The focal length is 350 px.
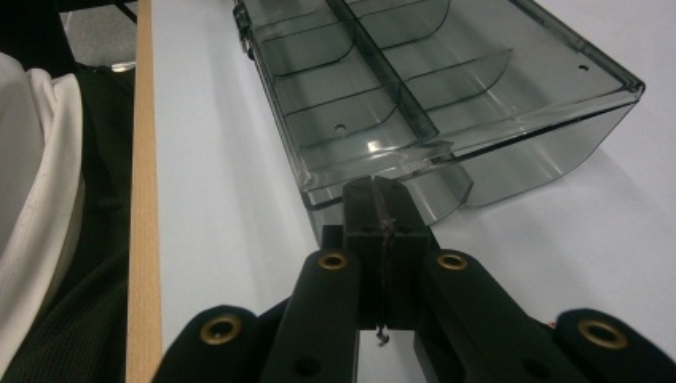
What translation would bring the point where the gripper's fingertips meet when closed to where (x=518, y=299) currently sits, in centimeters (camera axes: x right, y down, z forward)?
(5.9, 3.4, 1.7)

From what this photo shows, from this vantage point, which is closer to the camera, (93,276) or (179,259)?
(179,259)

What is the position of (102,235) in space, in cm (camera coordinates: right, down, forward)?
(-15.1, 2.9, 22.2)

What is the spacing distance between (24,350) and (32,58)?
368 mm

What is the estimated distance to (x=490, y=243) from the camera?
0.142m

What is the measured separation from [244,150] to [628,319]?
6.94 inches

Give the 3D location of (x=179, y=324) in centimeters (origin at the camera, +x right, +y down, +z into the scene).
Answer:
(-6.1, 5.2, 13.3)

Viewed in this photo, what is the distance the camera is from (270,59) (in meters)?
0.197

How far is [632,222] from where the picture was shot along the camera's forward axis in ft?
0.471

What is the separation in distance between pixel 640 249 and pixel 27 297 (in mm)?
290

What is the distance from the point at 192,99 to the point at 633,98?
209mm

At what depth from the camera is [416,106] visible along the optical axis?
16.5cm

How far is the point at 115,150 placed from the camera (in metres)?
0.250

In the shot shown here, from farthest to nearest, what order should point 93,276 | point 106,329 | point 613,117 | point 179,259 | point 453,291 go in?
point 93,276 → point 106,329 → point 179,259 → point 613,117 → point 453,291

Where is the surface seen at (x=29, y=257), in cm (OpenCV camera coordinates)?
(-16.8, 3.6, 18.8)

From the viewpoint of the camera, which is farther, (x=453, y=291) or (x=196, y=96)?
(x=196, y=96)

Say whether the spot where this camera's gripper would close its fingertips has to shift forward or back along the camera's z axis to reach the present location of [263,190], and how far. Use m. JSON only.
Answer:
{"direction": "forward", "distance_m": 0.053}

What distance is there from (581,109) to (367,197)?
0.280ft

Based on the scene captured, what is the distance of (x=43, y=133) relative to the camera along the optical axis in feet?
0.761

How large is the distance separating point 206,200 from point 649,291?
0.607 feet

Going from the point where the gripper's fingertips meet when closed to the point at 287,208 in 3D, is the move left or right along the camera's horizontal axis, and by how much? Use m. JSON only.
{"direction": "left", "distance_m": 0.032}

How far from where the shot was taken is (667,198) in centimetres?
14.9

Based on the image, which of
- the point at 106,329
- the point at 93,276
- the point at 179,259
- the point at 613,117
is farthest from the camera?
the point at 93,276

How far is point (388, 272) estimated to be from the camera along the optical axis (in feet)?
0.252

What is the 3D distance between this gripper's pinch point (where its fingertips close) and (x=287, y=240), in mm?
51

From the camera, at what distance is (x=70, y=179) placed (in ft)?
0.724

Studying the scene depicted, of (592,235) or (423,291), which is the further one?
(592,235)
